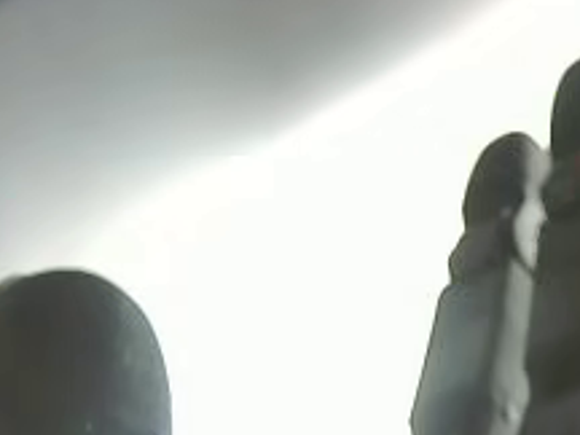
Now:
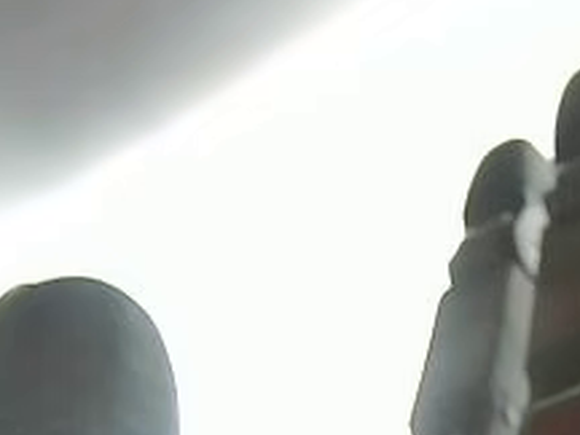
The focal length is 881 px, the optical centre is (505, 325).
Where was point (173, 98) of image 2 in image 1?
[401, 42]
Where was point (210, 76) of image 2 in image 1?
[437, 22]
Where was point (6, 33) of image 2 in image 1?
out of view
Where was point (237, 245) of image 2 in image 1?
[448, 180]
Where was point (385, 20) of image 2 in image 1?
out of view
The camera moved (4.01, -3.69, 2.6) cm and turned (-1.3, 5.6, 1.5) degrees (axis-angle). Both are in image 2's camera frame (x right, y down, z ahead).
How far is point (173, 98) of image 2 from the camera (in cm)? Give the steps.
Same point in image 1: (401, 42)
Lens distortion: small
Corrected for the turn = (401, 42) rotated by (1.3, -5.6, -1.5) degrees = (303, 19)
Parallax in x = 303 - 173 = 130 px
Pixels from centre = 303 - 505 = -202 px
Depth = (focal length * move right - pixels from centre * move ahead) / parallax = (881 * 4.01 - (-202) * 2.6) / 130 = (3532.81 - (-525.2)) / 130 = 4058.01 / 130 = 31.2 cm
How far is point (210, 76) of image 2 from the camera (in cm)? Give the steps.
Same point in image 1: (437, 22)
Lens distortion: small
Corrected for the turn = (437, 22) rotated by (1.3, -5.6, -1.5) degrees = (340, -2)
Parallax in x = 340 - 210 = 130 px
Pixels from centre = 340 - 505 = -165 px
Depth = (focal length * move right - pixels from centre * move ahead) / parallax = (881 * 4.01 - (-165) * 2.6) / 130 = (3532.81 - (-429)) / 130 = 3961.81 / 130 = 30.5 cm
